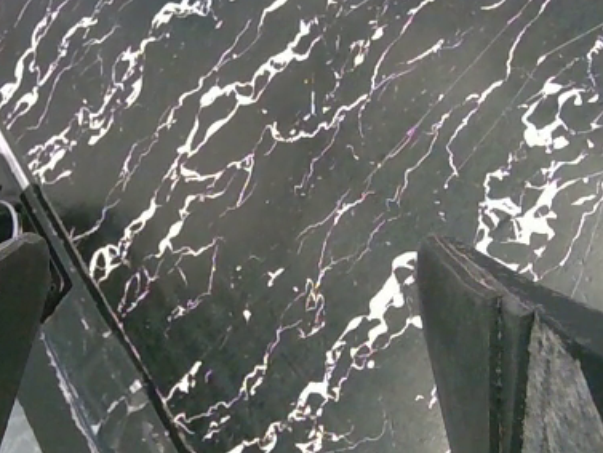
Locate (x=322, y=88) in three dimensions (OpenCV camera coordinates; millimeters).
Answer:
(15, -100, 452)

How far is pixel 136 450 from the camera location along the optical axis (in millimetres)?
482

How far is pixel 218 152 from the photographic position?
19.28 inches

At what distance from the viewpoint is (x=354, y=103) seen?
437 millimetres

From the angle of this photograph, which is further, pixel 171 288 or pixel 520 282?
pixel 171 288

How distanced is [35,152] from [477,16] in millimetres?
432

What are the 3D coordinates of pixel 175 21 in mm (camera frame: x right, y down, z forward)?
(-112, -181, 538)

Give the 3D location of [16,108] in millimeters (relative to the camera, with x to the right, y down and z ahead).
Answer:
(-298, -123, 633)

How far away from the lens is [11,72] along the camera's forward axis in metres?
0.650

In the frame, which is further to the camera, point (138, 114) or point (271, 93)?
point (138, 114)

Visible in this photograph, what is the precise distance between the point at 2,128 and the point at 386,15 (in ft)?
1.412

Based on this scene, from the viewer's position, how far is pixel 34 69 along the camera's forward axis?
0.631 meters

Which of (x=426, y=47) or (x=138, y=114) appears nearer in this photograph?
(x=426, y=47)

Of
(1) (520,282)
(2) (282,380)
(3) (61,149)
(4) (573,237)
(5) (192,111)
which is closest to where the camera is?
(1) (520,282)

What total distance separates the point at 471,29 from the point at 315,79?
11.4 centimetres

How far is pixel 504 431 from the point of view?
10.4cm

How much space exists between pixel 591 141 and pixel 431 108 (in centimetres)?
9.8

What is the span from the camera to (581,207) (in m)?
0.357

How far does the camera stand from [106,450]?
0.498 meters

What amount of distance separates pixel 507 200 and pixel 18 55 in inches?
21.01

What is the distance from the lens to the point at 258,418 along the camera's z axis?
0.435m

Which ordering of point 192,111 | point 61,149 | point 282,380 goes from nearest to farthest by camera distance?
point 282,380 → point 192,111 → point 61,149

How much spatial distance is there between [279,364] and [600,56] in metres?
0.276
